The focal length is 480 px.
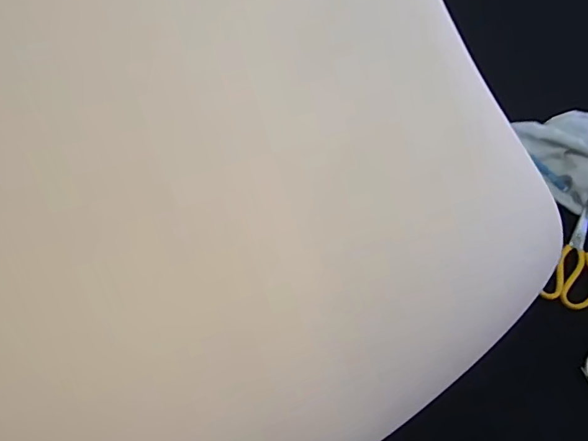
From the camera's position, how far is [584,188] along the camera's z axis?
822mm

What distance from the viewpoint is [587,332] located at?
71.7 centimetres

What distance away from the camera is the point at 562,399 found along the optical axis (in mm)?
690

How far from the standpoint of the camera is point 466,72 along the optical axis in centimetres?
38.0

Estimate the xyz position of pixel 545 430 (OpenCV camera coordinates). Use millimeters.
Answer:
(415, 345, 697)

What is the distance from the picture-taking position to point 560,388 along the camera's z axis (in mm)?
696

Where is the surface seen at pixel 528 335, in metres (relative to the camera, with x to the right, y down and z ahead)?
(0.396, 0.193, 0.740)

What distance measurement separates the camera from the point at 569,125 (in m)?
0.863

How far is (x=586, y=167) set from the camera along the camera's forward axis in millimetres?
836

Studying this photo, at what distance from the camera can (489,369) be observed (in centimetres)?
76.9

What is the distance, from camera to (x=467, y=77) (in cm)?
38.0

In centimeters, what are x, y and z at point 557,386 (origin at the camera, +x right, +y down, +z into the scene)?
(43.1, 27.1, 69.9)
